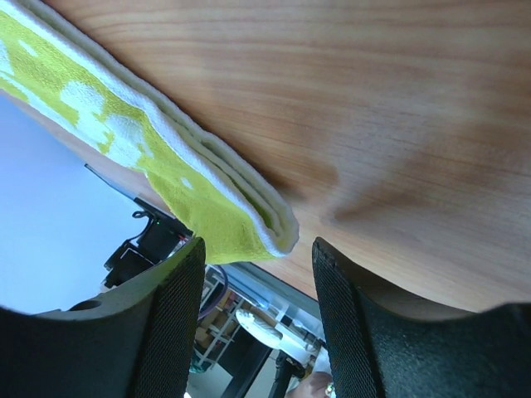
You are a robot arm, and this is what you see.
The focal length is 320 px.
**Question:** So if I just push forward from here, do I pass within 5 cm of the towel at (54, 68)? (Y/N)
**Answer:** N

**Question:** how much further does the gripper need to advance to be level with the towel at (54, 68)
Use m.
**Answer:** 0.053

